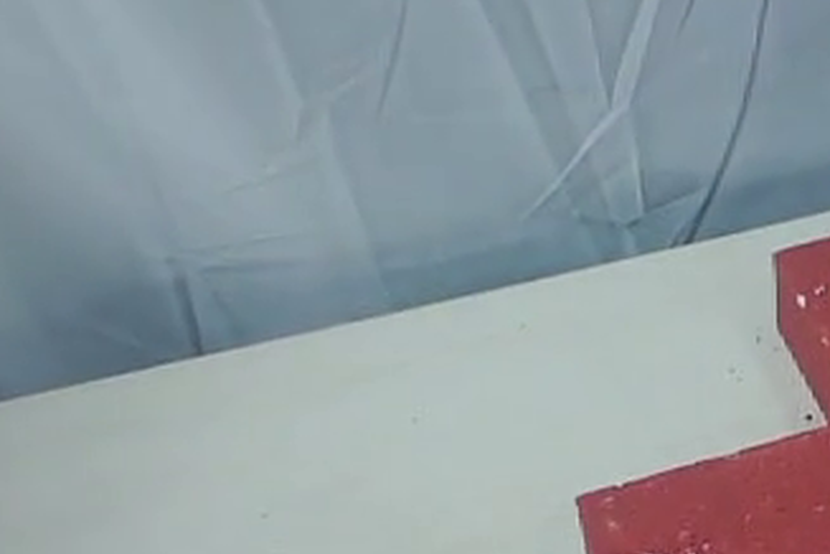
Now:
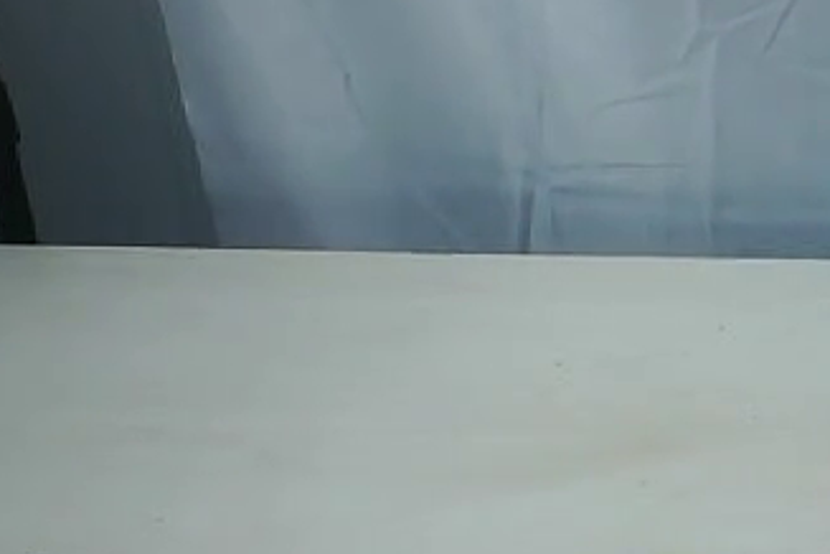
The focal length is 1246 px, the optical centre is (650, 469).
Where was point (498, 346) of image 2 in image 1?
[198, 503]
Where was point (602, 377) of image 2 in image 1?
[310, 520]
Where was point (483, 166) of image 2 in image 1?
[124, 271]
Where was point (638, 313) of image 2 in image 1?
[329, 418]
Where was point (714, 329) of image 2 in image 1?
[406, 421]
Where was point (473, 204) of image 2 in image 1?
[127, 306]
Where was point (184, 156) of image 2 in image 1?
out of view
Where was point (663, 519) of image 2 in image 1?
out of view
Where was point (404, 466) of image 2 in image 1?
out of view
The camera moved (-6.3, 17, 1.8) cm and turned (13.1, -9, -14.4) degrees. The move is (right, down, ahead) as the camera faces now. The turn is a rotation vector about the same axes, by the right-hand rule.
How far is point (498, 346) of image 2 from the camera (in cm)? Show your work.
In image 1: (198, 503)
Lens distortion: small
Corrected for the turn = (198, 503) rotated by (-13.1, 9, 14.4) degrees = (371, 696)
Disparity in y = 696 - 346 = 350 px
Pixels from centre = 696 - 469 = 227 px
Depth = (focal length * move down - pixels from centre * move ahead) / disparity = (1246 * 17 - 227 * 1.8) / 350 = (21182 - 408.6) / 350 = 20773.4 / 350 = 59.4 cm
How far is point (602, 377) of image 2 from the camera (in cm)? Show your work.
In image 1: (310, 520)
Lens distortion: small
Corrected for the turn = (310, 520) rotated by (-13.1, 9, 14.4) degrees = (468, 741)
Disparity in y = 741 - 377 = 364 px
Pixels from centre = 741 - 469 = 272 px
Depth = (focal length * move down - pixels from centre * move ahead) / disparity = (1246 * 17 - 272 * 1.8) / 364 = (21182 - 489.6) / 364 = 20692.4 / 364 = 56.8 cm
